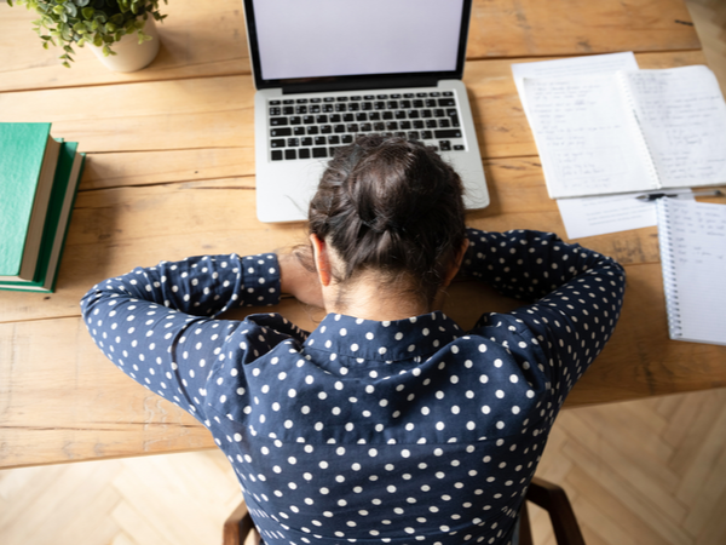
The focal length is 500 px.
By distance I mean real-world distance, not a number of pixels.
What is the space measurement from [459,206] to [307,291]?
307 mm

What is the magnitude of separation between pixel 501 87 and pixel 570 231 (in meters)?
0.33

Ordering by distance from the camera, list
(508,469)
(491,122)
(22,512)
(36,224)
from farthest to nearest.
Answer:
(22,512), (491,122), (36,224), (508,469)

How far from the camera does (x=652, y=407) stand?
1.47 m

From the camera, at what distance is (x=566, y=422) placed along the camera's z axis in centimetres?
145

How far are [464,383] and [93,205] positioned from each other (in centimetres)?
71

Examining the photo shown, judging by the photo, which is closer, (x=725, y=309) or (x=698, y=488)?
(x=725, y=309)

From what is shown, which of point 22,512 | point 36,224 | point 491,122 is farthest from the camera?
point 22,512

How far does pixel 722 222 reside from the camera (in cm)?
90

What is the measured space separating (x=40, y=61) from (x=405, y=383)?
97cm

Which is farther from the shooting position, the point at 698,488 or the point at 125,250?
the point at 698,488

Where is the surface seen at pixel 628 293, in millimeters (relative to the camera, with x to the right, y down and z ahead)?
(452, 36, 856)

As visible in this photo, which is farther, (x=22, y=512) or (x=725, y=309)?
(x=22, y=512)

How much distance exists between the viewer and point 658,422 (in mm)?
1453

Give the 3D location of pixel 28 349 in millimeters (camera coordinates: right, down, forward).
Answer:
(-519, 119, 781)

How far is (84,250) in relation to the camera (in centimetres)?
85

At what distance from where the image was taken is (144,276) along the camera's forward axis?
79 centimetres

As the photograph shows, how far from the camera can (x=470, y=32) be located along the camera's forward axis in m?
1.07

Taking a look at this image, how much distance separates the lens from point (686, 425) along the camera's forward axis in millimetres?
1449

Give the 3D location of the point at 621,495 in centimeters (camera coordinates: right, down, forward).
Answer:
(71, 61, 138)

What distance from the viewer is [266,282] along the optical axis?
0.80 m

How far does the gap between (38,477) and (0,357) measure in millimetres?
798

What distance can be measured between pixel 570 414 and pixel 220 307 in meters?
1.11
